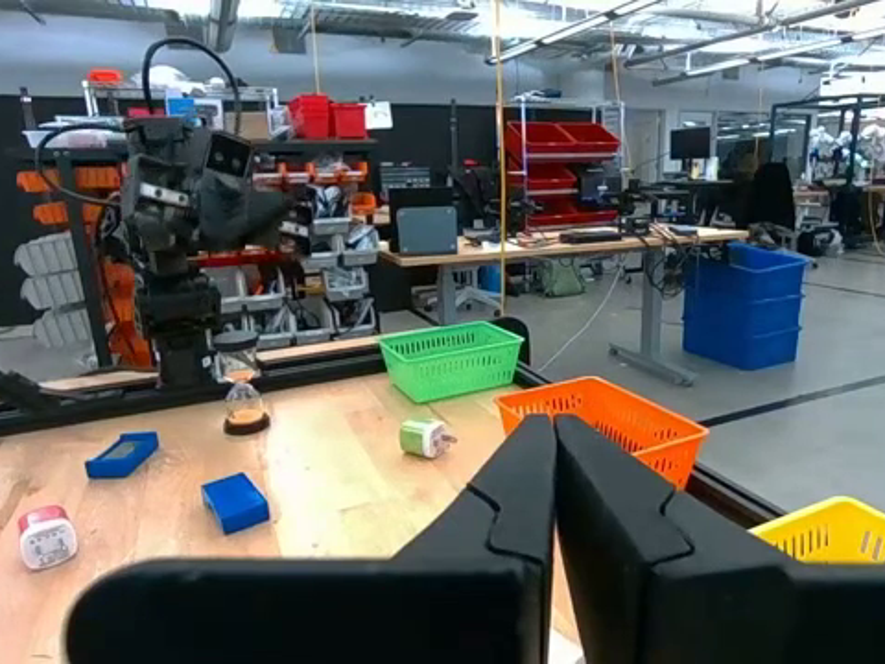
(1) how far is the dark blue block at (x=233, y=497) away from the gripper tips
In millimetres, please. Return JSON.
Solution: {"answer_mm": 421}
